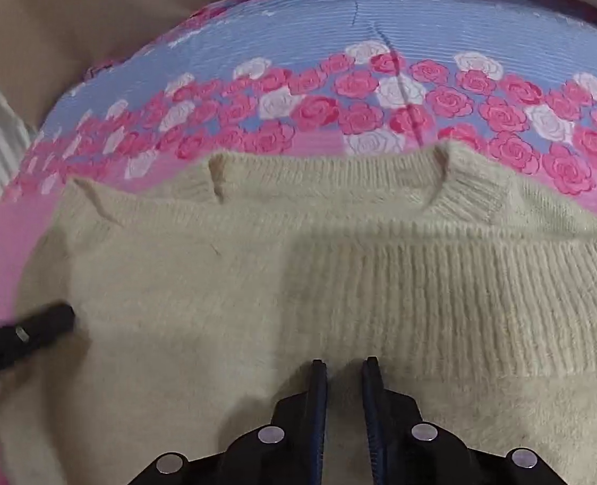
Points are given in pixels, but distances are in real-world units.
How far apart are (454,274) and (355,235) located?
52mm

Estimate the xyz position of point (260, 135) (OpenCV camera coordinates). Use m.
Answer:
(-0.029, -0.078, 0.228)

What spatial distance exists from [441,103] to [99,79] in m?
0.518

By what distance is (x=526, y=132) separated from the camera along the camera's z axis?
167 mm

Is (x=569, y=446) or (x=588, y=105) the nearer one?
(x=569, y=446)

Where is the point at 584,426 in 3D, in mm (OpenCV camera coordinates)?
(110, 68, 74)

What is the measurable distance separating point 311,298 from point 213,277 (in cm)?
5.6

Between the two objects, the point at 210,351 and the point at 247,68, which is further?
the point at 247,68

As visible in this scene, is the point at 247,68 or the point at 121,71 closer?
the point at 247,68

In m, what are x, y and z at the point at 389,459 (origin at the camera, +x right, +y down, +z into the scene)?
(0.021, 0.052, 0.064)

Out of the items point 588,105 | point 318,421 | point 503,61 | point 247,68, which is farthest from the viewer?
point 247,68

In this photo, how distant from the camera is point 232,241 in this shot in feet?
0.589

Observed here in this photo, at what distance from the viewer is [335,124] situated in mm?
211

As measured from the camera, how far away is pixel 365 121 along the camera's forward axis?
204 millimetres

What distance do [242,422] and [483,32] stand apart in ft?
1.121

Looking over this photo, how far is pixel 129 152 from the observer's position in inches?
11.35

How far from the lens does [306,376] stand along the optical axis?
126mm

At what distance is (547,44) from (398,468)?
1.116ft

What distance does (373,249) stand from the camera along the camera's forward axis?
5.94 inches

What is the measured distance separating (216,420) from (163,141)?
0.791ft

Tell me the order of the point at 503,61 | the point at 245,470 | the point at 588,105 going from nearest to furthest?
the point at 245,470 → the point at 588,105 → the point at 503,61

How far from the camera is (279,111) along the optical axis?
234 mm

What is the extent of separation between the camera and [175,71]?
1.071 feet
